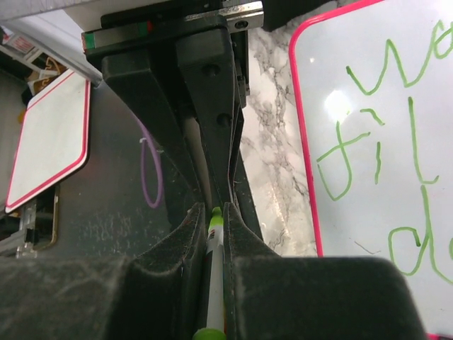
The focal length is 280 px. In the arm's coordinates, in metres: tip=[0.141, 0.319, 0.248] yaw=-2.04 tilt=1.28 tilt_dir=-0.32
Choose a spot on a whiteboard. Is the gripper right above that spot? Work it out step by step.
Whiteboard: pixel (371, 64)
Going straight down, the gripper lands at: (312, 248)
Error right in the image ≈ 0.096 m
Error up in the image ≈ 0.126 m
Image right, in the arm's axes = (cos(yaw), sin(yaw)) = (cos(-2.04), sin(-2.04)) = (-0.452, -0.892)
Image up, in the arm's axes = (-sin(yaw), cos(yaw)) = (0.892, -0.452)
Move = error right · image right + error up · image up = 0.096 · (-0.452, -0.892) + 0.126 · (0.892, -0.452) = (0.069, -0.143) m
New position = tip + move = (0.141, 0.319) + (0.069, -0.143) = (0.210, 0.176) m
Distance to move = √(0.069² + (-0.143)²) = 0.159 m
Lined up (within 0.02 m)? 0.159 ≥ 0.02, so no
